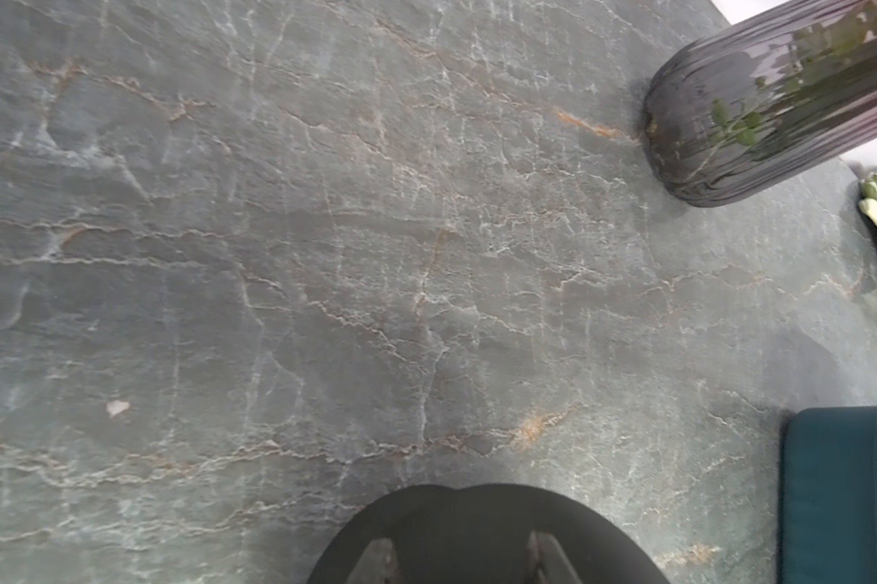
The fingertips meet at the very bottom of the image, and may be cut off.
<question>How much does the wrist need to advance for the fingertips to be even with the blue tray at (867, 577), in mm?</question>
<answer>126 mm</answer>
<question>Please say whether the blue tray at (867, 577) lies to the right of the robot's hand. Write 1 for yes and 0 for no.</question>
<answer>1</answer>
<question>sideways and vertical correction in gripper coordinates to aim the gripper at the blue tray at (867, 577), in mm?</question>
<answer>265 mm right, then 190 mm down</answer>
